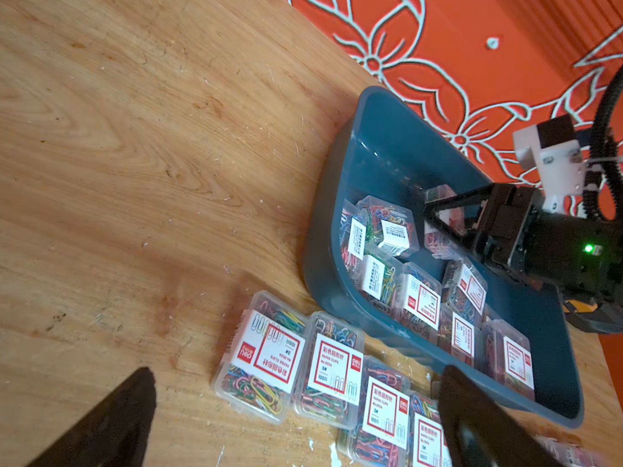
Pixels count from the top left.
[request] Is the dark teal plastic tray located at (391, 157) left or right of the robot hand?
[reply] right
[request] How far in front of the tool tip does the dark teal plastic tray sit along the gripper's pointing direction, ignoring sideways offset?
[reply] around 12.4 inches
